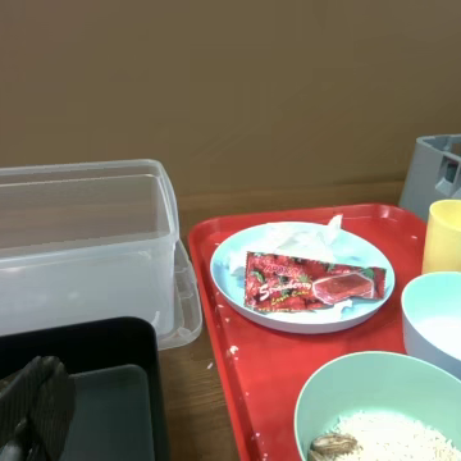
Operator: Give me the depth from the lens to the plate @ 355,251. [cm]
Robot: About 46.9 cm.
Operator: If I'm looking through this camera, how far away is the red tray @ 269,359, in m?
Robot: The depth is 0.335 m.
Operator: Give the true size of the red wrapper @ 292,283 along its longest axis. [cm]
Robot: Best guess, 13.0 cm.
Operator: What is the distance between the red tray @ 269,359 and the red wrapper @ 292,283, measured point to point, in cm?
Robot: I get 7.5 cm.
